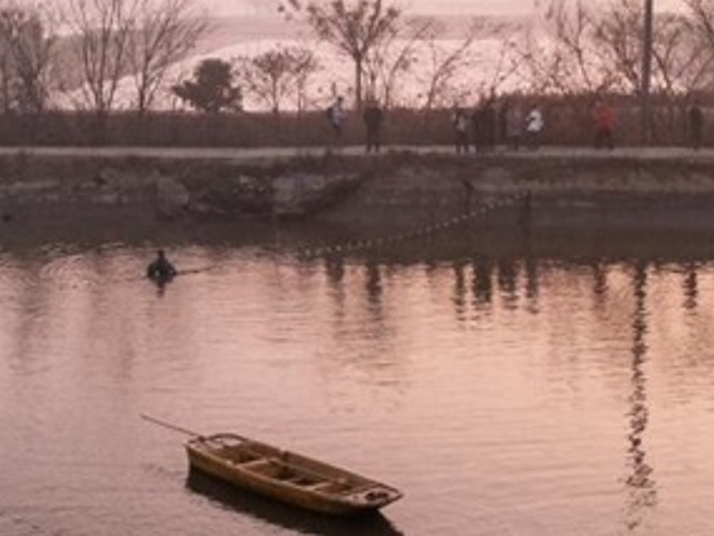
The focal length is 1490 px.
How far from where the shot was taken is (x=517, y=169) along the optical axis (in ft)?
216

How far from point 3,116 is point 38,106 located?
74.2 inches

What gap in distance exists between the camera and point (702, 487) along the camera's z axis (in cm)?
2971

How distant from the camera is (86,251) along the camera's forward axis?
5868cm

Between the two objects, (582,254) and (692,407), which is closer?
(692,407)

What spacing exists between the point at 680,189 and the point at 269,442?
1380 inches

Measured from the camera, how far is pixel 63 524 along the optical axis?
28977 mm

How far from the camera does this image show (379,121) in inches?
2770

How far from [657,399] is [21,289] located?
24.4 m

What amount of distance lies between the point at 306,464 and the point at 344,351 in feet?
38.8

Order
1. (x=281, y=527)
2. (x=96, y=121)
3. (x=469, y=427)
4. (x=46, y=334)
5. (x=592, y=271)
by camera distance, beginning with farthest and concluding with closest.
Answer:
1. (x=96, y=121)
2. (x=592, y=271)
3. (x=46, y=334)
4. (x=469, y=427)
5. (x=281, y=527)

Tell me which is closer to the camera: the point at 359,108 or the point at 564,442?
the point at 564,442

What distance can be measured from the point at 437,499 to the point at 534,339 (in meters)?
13.5

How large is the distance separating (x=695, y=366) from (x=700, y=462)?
315 inches

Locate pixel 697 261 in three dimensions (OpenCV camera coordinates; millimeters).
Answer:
(12453, -229, 54006)

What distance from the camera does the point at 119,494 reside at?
30693mm

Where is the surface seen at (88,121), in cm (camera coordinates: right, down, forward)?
(-1374, -757, 7730)

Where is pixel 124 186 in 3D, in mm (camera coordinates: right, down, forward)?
(-10645, -3761, 68978)

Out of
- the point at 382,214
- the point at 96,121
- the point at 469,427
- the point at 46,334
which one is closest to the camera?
the point at 469,427

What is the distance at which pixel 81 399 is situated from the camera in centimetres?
3752

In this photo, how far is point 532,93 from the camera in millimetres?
75505

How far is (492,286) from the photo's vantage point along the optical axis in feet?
165

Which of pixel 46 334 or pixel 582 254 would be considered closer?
pixel 46 334
